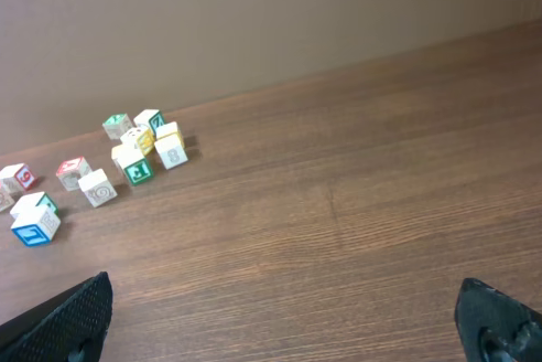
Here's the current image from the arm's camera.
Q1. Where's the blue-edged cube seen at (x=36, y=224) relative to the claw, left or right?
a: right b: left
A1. b

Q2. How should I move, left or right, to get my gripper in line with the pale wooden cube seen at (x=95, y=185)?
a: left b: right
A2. a

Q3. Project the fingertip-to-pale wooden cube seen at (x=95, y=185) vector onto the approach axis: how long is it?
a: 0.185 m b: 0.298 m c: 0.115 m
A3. b

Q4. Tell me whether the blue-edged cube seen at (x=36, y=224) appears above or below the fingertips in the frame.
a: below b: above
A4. b

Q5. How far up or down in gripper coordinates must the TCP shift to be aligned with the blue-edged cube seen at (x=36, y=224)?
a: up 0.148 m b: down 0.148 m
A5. b

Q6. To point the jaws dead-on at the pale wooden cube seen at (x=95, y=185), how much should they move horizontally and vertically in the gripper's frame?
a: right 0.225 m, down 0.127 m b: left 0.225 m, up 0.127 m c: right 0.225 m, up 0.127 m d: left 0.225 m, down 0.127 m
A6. d

